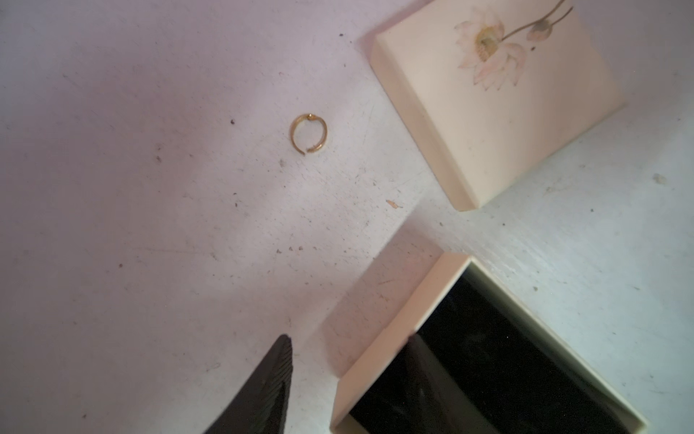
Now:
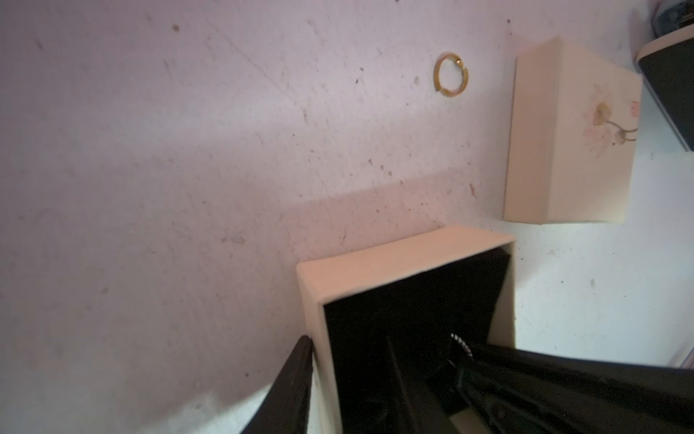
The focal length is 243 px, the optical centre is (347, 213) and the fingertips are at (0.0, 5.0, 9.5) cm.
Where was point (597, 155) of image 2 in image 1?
[514, 81]
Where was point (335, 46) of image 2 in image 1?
[208, 195]
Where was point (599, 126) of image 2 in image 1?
[493, 54]
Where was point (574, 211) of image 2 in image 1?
[523, 161]
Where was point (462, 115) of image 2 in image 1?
[342, 151]
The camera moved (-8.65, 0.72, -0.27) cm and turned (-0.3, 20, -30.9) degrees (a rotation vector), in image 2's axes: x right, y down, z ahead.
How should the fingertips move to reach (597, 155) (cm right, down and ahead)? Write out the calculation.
In image 1: (514, 81)
Lens distortion: small
Without the rotation = (514, 81) rotated by (0.3, -20, 30.9) degrees = (447, 169)
Shift in x = 447 - 597 = -150 px
Pixels from centre = 447 - 347 = 100 px
Depth = (focal length * move right - pixels from centre * move ahead) / shift = (243 * (-8.65) - 100 * (-0.27)) / (-150) = (-2101.95 - (-27)) / (-150) = -2074.95 / (-150) = 13.8 cm
Right of the camera ≈ 14.3 cm
Down from the camera ≈ -3.1 cm
Offset = (right, down, depth) - fingertips = (14.3, -3.1, 13.8) - (0.0, 5.0, 9.5) = (14.3, -8.1, 4.3) cm
Would closing now pinch that exact spot? no
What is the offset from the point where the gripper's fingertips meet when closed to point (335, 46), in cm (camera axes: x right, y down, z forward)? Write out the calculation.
In image 1: (208, 195)
Lens distortion: small
Without the rotation = (208, 195) rotated by (0.3, -20, 30.9) degrees = (109, 70)
Shift in x = 109 - 335 = -226 px
Pixels from centre = 109 - 347 = -238 px
Depth = (focal length * move right - pixels from centre * move ahead) / shift = (243 * (-8.65) - (-238) * (-0.27)) / (-226) = (-2101.95 - 64.26) / (-226) = -2166.21 / (-226) = 9.6 cm
Right of the camera ≈ -0.5 cm
Down from the camera ≈ -6.2 cm
Offset = (right, down, depth) - fingertips = (-0.5, -6.2, 9.6) - (0.0, 5.0, 9.5) = (-0.5, -11.2, 0.1) cm
Would closing now pinch that exact spot? no
